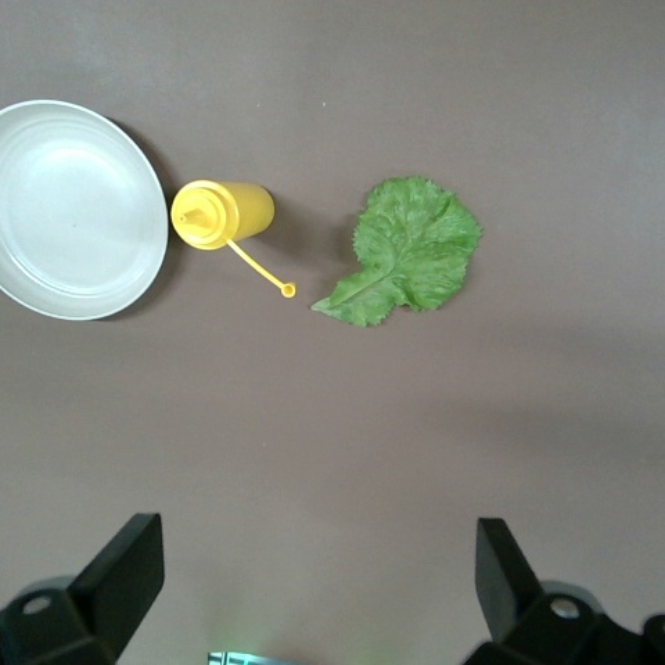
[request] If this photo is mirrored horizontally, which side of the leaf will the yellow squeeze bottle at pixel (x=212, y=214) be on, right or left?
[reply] right
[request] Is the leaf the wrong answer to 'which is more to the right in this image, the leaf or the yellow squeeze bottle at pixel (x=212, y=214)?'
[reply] no
